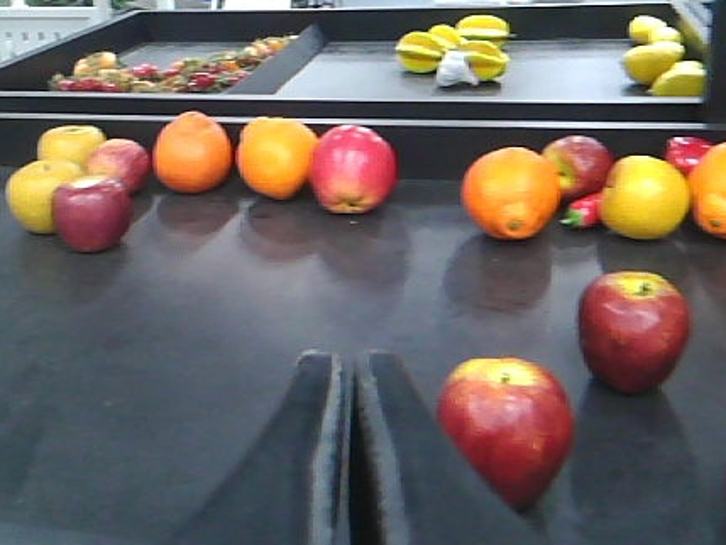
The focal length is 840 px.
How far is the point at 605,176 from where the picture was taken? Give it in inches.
About 35.2 inches
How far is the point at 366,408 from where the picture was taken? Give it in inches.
About 4.0 inches
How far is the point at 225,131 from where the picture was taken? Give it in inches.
About 41.1 inches
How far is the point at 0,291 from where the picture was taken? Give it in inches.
About 30.9 inches
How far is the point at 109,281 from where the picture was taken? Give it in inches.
About 31.4 inches
